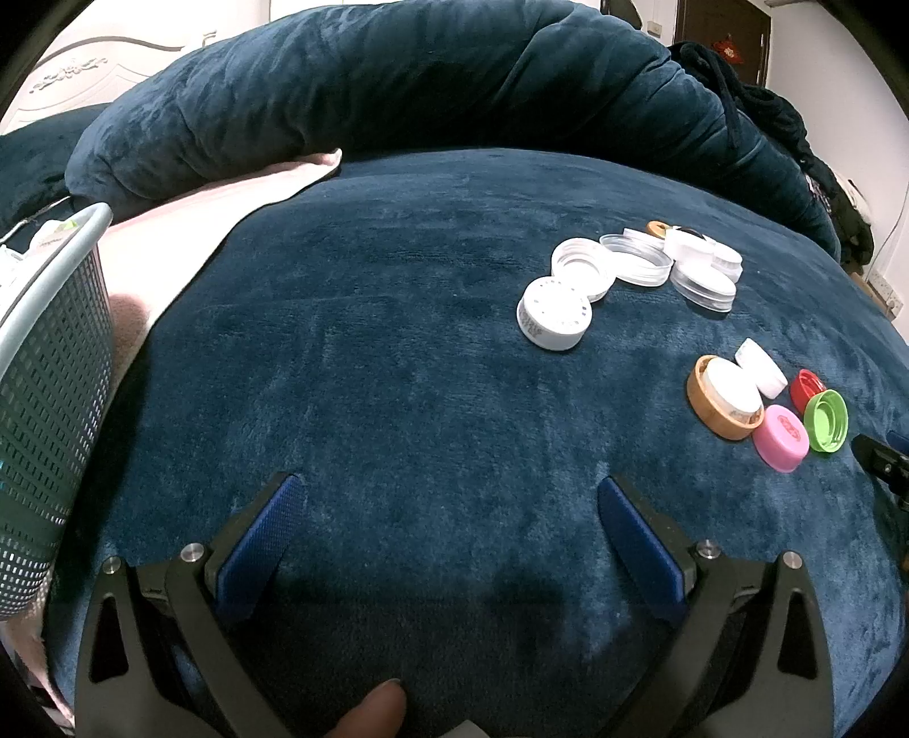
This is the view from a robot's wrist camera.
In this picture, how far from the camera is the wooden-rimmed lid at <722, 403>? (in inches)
Approx. 3.6 in

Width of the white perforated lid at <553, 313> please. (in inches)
Approx. 0.9 in

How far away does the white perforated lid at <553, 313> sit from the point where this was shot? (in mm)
Approx. 112 mm

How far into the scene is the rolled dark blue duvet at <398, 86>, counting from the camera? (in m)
Approx. 0.313 m

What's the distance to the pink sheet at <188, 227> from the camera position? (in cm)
Approx. 21.6 cm

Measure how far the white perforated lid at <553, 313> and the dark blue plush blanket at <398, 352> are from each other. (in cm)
Approx. 5.4 cm

